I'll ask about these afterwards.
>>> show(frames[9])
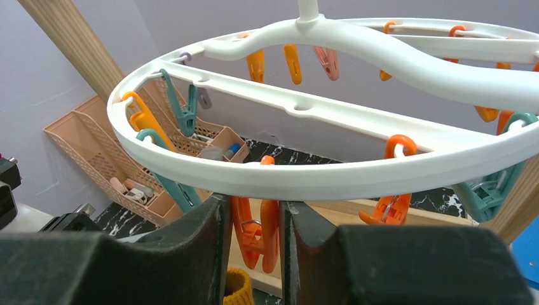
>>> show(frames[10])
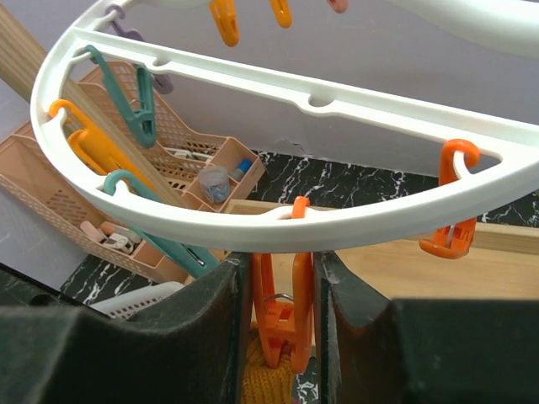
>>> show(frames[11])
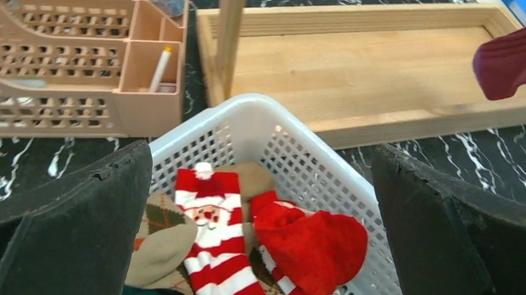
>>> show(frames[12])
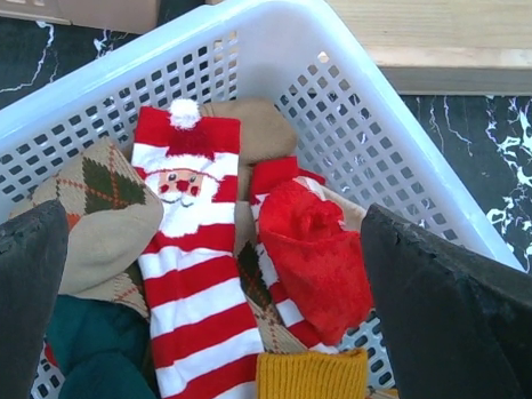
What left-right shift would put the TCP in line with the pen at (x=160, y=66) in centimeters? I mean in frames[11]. left 12.7 cm
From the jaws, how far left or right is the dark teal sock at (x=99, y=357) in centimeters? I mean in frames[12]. left 6.0 cm
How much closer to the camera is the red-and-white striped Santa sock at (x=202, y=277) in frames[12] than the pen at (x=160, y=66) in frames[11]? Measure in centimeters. 16.7 cm
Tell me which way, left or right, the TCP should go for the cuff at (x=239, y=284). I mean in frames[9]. left
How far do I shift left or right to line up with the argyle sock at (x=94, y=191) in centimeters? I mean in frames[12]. left 6.7 cm
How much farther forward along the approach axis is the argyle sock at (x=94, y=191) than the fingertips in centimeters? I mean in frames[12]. about 7.7 cm
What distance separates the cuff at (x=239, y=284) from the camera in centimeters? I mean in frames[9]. about 19.2 cm
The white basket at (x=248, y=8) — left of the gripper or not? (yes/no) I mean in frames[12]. no
